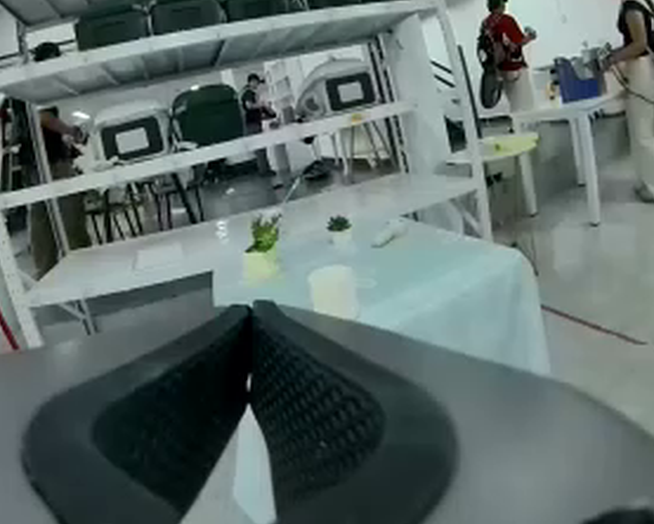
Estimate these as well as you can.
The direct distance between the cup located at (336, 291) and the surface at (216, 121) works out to 0.95 m.
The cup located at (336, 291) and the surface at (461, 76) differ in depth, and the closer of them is the cup located at (336, 291).
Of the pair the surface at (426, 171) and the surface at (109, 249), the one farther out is the surface at (426, 171).
